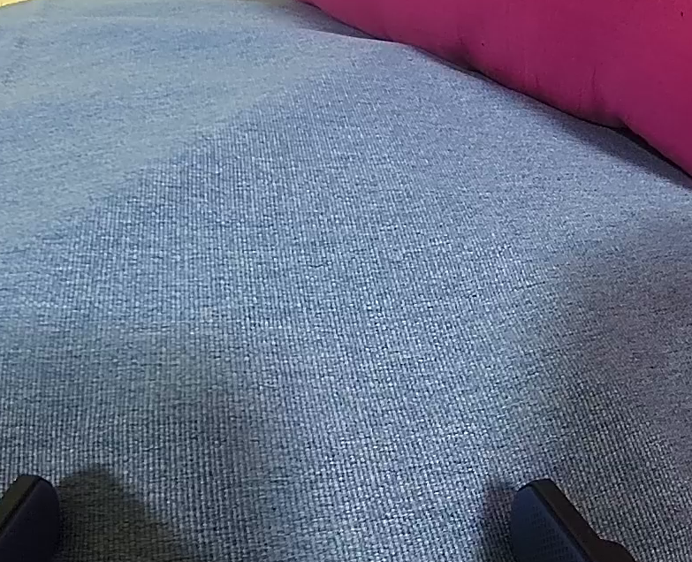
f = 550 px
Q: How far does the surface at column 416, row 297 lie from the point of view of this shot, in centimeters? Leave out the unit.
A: 15.2
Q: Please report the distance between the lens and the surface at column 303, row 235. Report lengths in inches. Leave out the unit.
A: 6.4
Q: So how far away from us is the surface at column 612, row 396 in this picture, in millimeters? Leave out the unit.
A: 134
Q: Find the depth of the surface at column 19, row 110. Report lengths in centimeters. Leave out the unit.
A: 21.8
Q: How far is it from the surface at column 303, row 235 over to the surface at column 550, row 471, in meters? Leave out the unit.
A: 0.096
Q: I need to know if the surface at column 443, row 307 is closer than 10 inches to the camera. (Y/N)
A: Y
